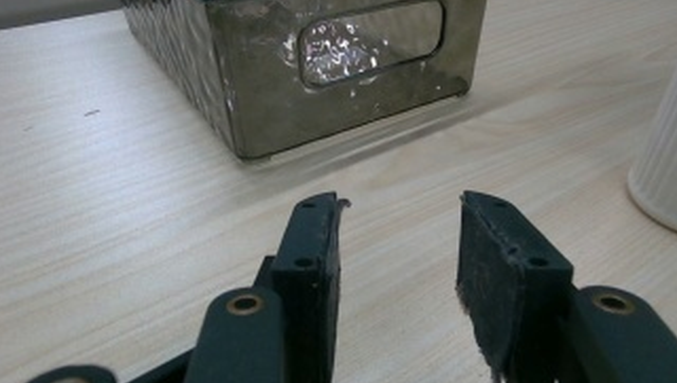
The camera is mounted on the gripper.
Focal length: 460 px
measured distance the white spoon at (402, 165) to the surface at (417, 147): No white spoon visible.
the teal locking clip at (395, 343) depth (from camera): Not in the image.
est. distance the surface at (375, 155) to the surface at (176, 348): 14 cm.
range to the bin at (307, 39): 23 cm.
